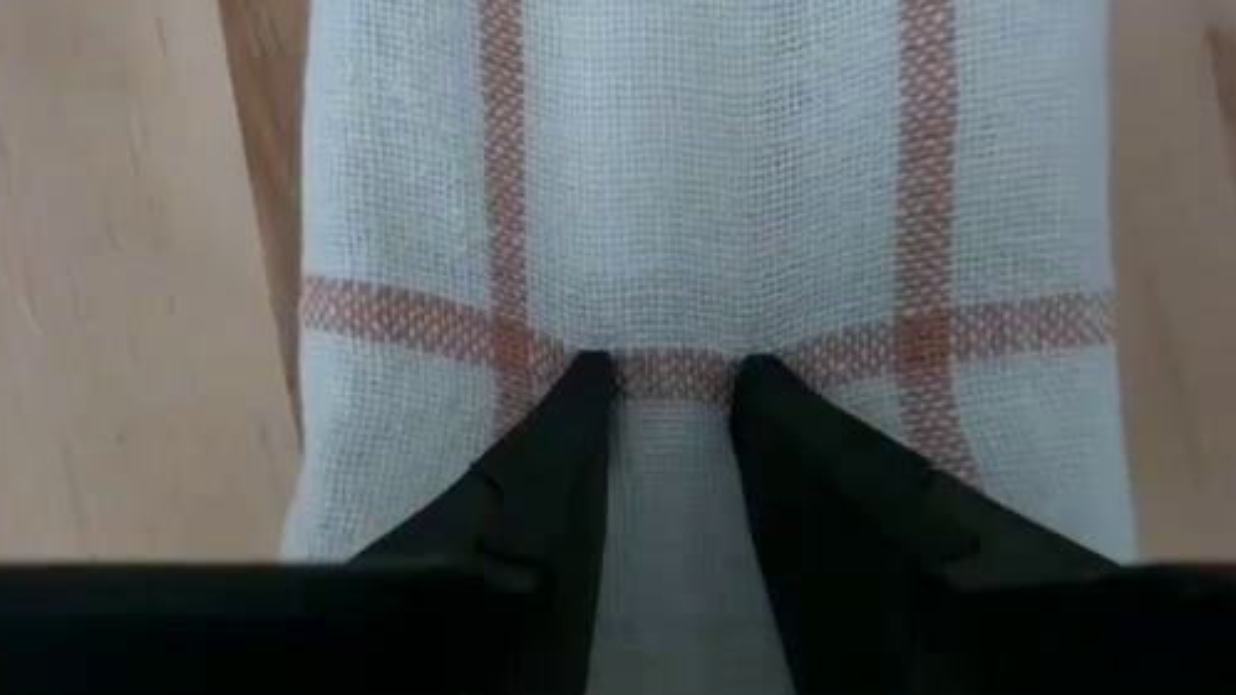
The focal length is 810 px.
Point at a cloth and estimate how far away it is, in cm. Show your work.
Pixel: (706, 75)
Endpoints: (306, 264), (1108, 264)
Size in the image = 1108 - 306 = 802 px
True size ≈ 10.1 cm
Depth = focal length * true size / size in the image = 810 * 10.1 / 802 = 10.2 cm
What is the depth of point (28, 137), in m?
0.109
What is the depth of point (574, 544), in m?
0.068
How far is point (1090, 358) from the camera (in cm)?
10.0
